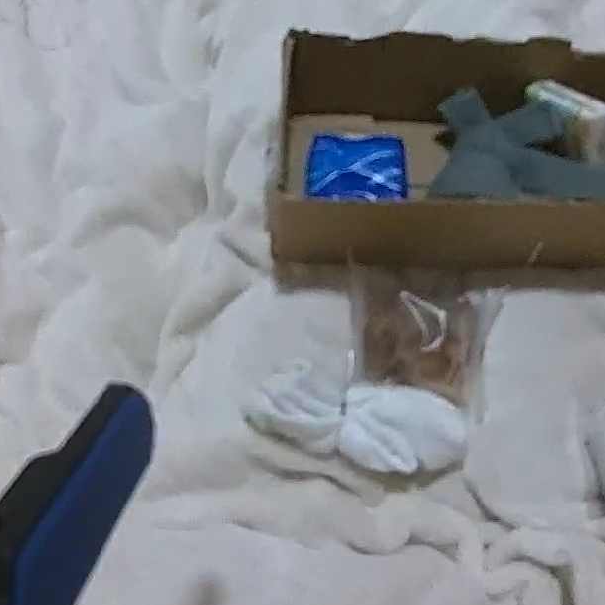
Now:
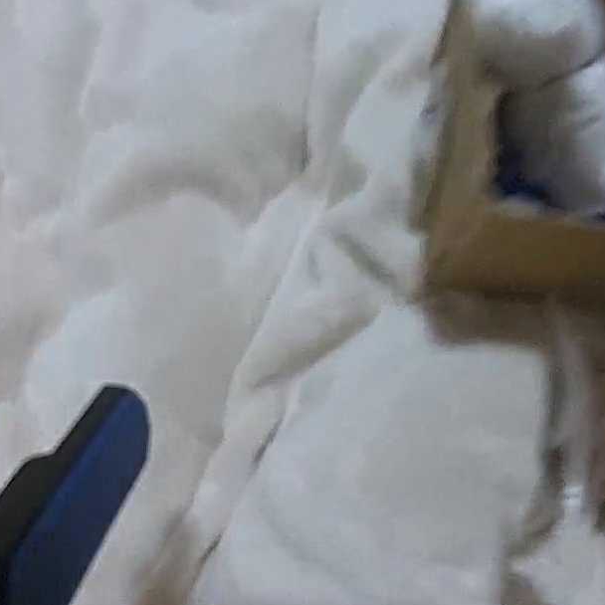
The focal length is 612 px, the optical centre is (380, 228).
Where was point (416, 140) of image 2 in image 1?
[264, 174]
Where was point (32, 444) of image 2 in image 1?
[39, 384]
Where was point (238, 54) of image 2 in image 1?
[156, 133]
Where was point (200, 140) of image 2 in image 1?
[134, 191]
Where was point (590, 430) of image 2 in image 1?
[370, 332]
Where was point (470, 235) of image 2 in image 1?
[275, 219]
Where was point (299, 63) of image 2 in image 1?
[196, 135]
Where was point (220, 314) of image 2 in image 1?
[152, 294]
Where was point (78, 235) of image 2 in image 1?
[61, 257]
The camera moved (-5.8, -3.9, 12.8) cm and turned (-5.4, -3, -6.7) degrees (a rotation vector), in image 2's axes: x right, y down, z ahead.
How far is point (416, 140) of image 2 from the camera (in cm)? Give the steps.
Same point in image 1: (264, 174)
Lens distortion: small
Without the rotation = (264, 174) rotated by (5.4, 3, 6.7) degrees = (306, 105)
Parallax in x = 306 − 416 = -110 px
Pixels from centre = 306 − 380 = -74 px
Depth = (focal length × move right − pixels from centre × move ahead) ÷ parallax = (612 × (-5.8) − (-74) × 12.8) ÷ (-110) = (-3549.6 − (-947.2)) ÷ (-110) = -2602.4 ÷ (-110) = 23.7 cm
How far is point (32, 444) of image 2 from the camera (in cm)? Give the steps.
Same point in image 1: (39, 384)
Lens distortion: too large to triangulate
Estimated depth ≈ 17.9 cm
